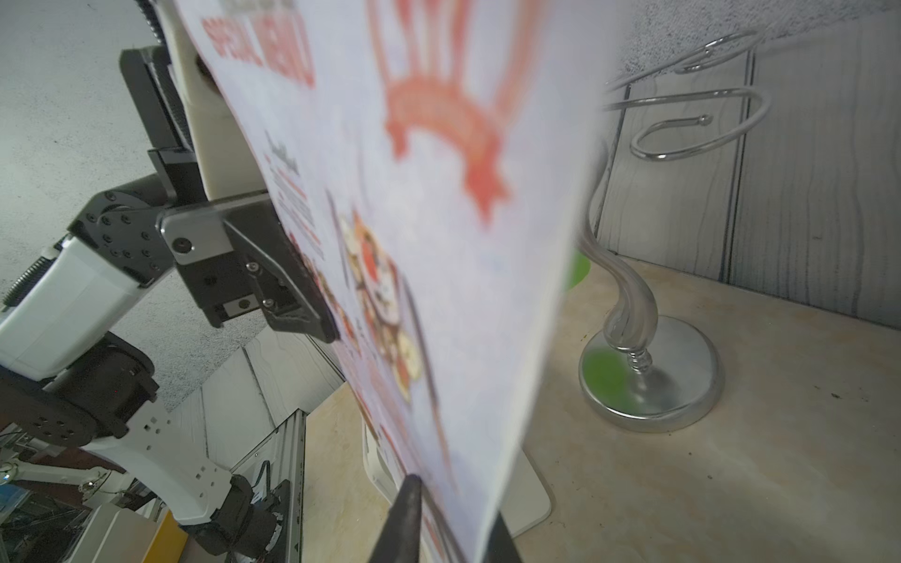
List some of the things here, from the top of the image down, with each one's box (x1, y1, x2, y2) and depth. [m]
1. silver metal stand: [579, 28, 771, 432], 0.359 m
2. green object: [582, 348, 631, 397], 0.385 m

